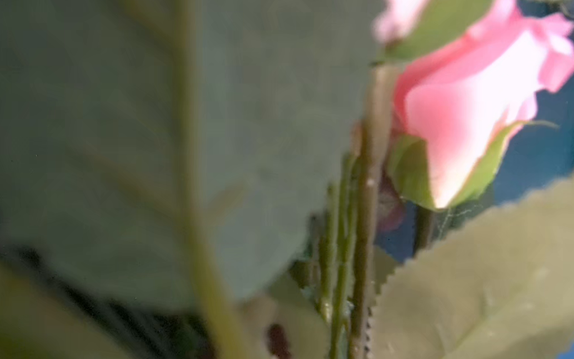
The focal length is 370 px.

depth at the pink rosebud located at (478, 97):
9.2 centimetres.
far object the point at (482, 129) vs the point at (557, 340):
The point at (482, 129).
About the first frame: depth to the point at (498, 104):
9.4 centimetres.
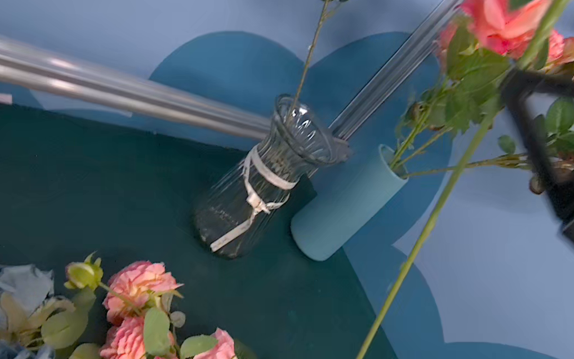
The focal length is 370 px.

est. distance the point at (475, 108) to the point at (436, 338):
43.9 centimetres.
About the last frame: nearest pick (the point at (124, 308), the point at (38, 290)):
The point at (38, 290).
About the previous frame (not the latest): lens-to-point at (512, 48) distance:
9.0 centimetres.
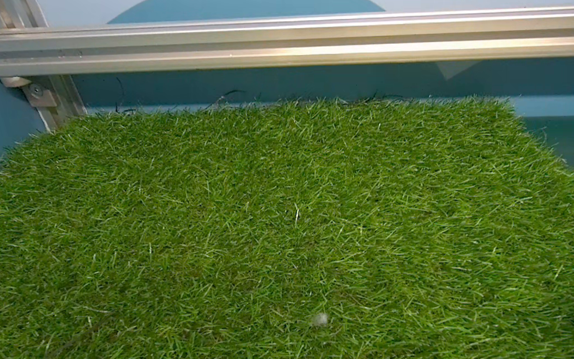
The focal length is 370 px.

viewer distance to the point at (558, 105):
37.0 centimetres.
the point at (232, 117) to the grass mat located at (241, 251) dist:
17.6 centimetres.
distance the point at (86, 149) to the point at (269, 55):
18.1 centimetres.
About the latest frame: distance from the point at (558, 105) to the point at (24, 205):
47.7 centimetres.
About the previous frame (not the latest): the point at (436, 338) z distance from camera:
66.2 centimetres.
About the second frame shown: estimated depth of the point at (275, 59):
63.3 centimetres.
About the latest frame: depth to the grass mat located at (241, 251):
23.4 centimetres.
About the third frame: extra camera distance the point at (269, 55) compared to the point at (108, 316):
15.1 centimetres.
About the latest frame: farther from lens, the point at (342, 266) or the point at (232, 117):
The point at (232, 117).
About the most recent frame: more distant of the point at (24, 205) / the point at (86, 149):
The point at (86, 149).
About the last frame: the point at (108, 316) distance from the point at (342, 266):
13.5 centimetres.
